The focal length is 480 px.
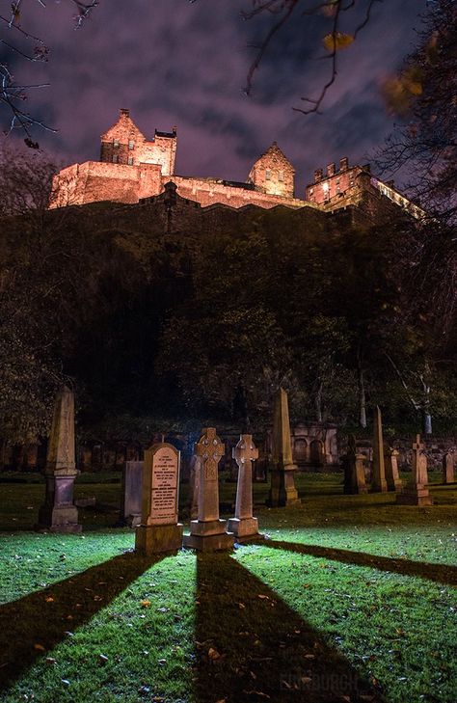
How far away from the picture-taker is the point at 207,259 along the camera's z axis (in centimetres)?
3825

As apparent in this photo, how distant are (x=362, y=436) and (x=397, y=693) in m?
23.9

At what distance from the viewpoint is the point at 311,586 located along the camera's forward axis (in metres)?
5.03

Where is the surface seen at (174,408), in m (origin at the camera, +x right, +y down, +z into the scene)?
(-3.74, 3.98, 33.69)

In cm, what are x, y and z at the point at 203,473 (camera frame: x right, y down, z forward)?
(-37, 186, 732)

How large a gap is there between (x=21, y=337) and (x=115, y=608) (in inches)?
625

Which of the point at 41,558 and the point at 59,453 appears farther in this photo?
the point at 59,453

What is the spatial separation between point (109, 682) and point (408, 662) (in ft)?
6.69

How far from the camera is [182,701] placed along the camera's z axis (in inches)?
114

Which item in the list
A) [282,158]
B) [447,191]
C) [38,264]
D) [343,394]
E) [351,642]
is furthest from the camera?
[282,158]

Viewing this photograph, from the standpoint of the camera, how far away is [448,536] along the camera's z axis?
7867mm

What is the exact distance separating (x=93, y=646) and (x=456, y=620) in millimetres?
2976

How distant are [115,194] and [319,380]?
4982cm

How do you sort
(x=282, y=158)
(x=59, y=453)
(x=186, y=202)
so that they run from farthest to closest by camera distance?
1. (x=282, y=158)
2. (x=186, y=202)
3. (x=59, y=453)

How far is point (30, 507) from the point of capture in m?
11.7

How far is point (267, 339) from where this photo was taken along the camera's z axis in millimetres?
28375

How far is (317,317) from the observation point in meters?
29.4

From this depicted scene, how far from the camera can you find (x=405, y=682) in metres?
3.11

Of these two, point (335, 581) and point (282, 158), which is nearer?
point (335, 581)

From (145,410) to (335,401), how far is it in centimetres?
1309

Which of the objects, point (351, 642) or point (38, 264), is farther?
point (38, 264)

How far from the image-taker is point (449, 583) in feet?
16.8

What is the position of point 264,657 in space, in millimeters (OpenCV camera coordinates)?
(260, 2196, 3461)
